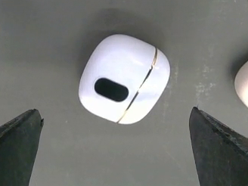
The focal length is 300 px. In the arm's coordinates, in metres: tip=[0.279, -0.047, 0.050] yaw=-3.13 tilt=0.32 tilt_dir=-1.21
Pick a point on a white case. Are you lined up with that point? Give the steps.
White case: at (125, 79)
Spot straight below the gripper: (118, 96)
Offset right in the picture ≈ 0.004 m
Offset up in the picture ≈ 0.011 m
Picture right, in the arm's axes = (cos(yaw), sin(yaw)) = (cos(-3.13), sin(-3.13)) = (-1.000, -0.012)
Picture up, in the arm's axes = (-sin(yaw), cos(yaw)) = (0.012, -1.000)
Move = offset right · picture right + offset up · picture up = 0.004 · (-1.000, -0.012) + 0.011 · (0.012, -1.000) = (-0.004, -0.011) m
Goal = tip + move = (0.279, -0.047) + (-0.004, -0.011) = (0.275, -0.058) m
Length of the move = √((-0.004)² + (-0.011)²) = 0.012 m
Lined up (within 0.02 m)? 0.012 < 0.02, so yes
